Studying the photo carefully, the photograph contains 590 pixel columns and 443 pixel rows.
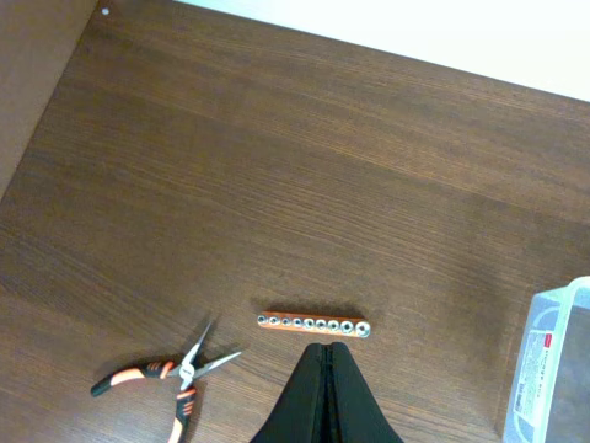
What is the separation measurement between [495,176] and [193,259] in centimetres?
36.2

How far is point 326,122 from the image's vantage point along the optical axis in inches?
19.15

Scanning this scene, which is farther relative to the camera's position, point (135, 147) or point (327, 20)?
point (135, 147)

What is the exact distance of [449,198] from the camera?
44.4 centimetres

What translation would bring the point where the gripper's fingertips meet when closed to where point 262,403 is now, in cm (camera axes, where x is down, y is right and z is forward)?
(15.9, -4.1, 33.3)

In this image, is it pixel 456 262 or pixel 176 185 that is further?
pixel 176 185

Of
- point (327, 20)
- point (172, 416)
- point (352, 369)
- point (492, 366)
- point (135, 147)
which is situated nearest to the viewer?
point (352, 369)

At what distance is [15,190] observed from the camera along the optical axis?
53.0 centimetres

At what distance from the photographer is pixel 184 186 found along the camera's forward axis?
49.6 centimetres

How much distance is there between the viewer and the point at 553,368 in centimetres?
30.2

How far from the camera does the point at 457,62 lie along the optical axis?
18.37 inches

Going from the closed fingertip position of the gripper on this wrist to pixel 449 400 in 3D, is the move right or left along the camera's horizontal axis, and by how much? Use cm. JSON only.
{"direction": "right", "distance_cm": 15.2}

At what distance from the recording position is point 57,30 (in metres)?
0.534

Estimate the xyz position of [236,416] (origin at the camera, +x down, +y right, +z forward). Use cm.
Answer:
(20.7, -6.1, 42.9)

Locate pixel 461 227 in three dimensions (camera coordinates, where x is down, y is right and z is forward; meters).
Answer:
(0.006, 0.188, 0.435)

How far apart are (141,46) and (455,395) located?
57.6 cm

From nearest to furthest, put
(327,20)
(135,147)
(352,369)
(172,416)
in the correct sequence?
(352,369), (172,416), (327,20), (135,147)

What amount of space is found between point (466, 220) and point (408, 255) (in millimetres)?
77

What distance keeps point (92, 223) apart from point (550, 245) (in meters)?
0.533

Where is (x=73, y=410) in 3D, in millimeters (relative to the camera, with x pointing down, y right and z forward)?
(208, -242, 458)

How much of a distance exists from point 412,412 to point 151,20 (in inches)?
23.09

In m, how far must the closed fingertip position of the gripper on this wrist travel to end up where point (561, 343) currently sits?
0.305

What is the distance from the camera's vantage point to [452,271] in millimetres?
426

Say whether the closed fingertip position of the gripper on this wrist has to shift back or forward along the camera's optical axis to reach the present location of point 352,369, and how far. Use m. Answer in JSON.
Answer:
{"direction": "back", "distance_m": 0.018}

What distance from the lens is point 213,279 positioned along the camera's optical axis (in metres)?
0.466

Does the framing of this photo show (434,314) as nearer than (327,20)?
Yes
